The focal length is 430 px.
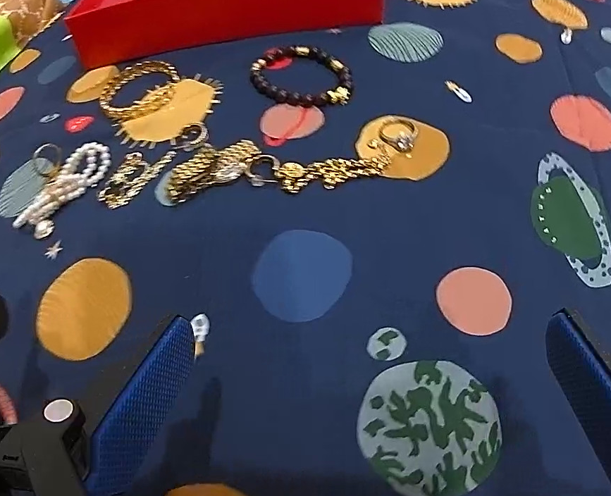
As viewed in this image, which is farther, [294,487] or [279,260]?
[279,260]

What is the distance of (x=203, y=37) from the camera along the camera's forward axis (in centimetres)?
28.7

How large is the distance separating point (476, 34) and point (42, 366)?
1.096 ft

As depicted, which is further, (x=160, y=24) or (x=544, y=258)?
(x=160, y=24)

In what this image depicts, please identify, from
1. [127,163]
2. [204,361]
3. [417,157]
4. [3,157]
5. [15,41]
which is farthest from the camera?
[15,41]

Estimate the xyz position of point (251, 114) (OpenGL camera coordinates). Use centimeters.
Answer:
(-3.2, 7.6, -24.3)

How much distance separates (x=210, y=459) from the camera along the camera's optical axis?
0.477 feet

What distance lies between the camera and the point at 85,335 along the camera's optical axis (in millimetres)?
178

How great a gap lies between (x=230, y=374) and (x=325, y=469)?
51mm

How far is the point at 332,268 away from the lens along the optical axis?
0.183 metres

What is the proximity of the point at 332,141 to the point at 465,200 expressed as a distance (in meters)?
0.076

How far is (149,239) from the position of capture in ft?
0.668

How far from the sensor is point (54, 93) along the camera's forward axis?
0.969ft

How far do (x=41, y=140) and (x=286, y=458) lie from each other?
0.259m

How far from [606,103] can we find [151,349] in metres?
0.278

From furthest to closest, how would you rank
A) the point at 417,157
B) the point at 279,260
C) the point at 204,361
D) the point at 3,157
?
the point at 3,157 → the point at 417,157 → the point at 279,260 → the point at 204,361

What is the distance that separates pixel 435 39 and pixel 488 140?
0.328ft

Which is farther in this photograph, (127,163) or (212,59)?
(212,59)

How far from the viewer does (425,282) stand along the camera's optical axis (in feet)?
0.568

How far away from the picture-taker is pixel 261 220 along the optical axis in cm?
20.1

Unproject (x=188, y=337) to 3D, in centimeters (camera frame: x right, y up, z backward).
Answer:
(-3.3, -2.6, -12.0)

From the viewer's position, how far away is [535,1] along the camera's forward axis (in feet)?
0.962

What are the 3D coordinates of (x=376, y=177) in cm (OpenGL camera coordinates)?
(3.4, 3.4, -20.7)
